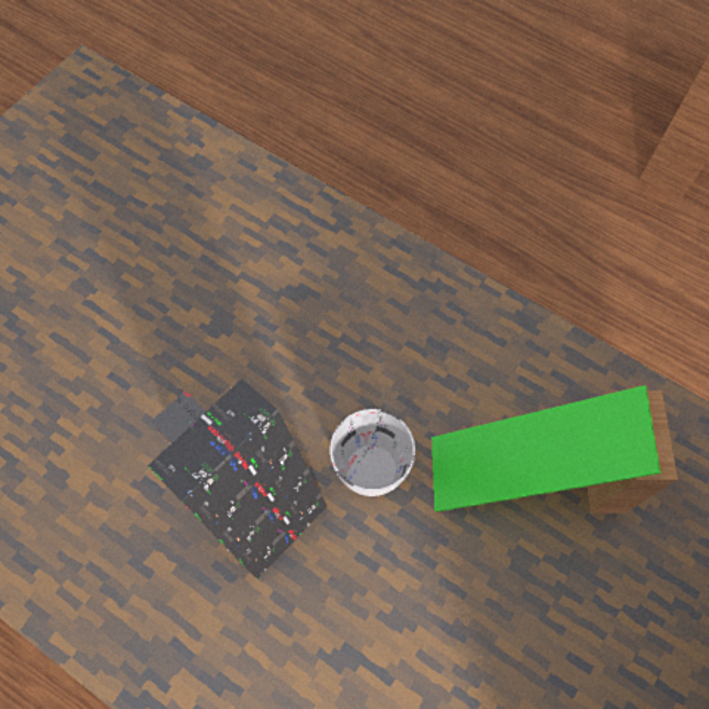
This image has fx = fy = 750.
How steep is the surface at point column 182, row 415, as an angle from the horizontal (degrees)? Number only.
0
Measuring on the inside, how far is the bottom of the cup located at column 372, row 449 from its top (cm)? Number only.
8
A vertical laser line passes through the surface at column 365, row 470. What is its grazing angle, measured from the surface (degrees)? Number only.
90
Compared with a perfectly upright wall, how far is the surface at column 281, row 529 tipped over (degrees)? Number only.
12
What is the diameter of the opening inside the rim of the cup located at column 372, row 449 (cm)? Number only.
8
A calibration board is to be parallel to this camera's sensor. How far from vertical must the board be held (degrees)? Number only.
66
